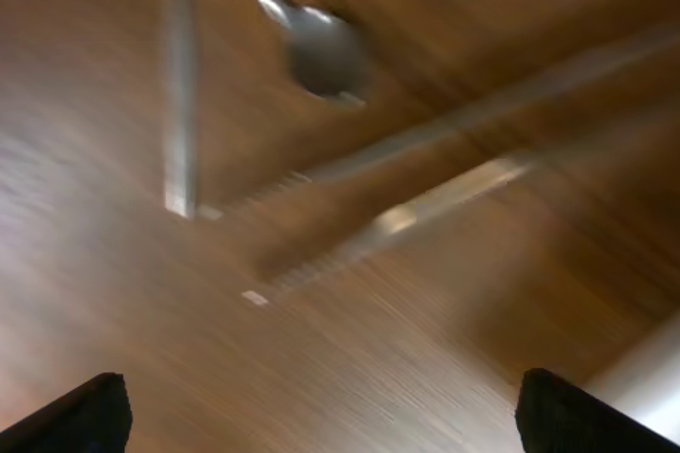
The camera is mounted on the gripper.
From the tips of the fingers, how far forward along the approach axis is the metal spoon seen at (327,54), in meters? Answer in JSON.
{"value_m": 0.122}
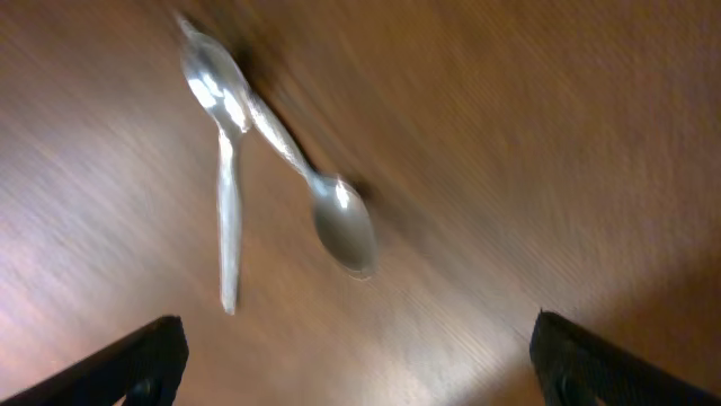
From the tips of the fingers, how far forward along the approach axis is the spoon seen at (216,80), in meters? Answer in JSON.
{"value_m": 0.091}
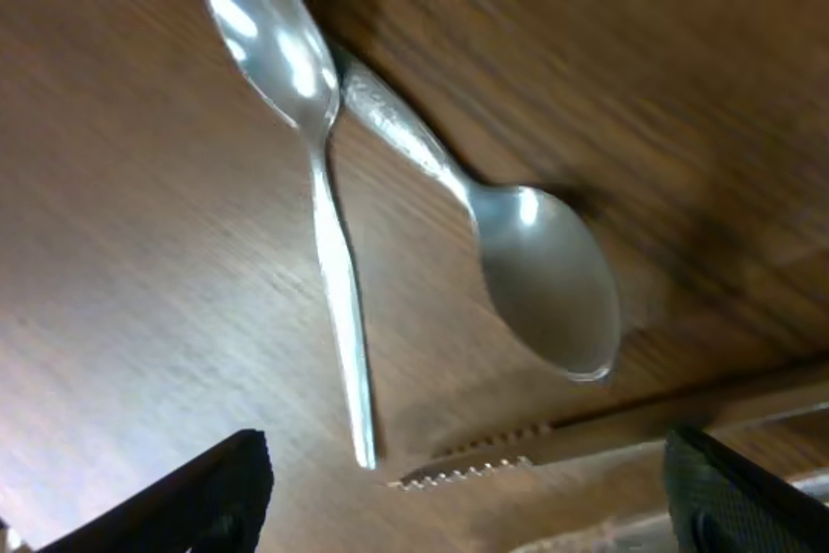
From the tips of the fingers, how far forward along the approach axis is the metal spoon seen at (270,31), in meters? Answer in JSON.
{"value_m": 0.053}
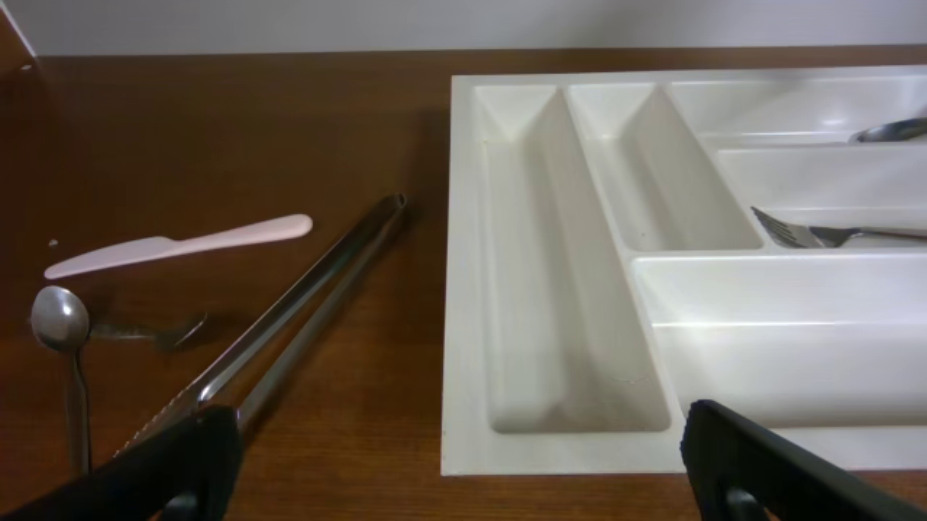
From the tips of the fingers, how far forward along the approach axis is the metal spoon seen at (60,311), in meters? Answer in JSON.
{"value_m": 0.155}
